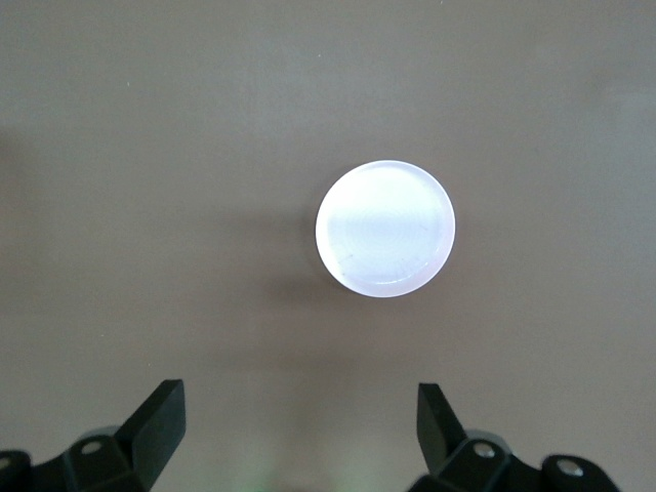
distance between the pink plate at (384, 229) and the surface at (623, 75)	0.360 m
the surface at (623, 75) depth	0.502 m
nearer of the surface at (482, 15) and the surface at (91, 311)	The surface at (482, 15)
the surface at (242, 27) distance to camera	0.479 m
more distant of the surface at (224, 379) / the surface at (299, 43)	The surface at (224, 379)
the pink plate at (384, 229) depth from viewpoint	0.541 m
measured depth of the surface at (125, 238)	0.537 m
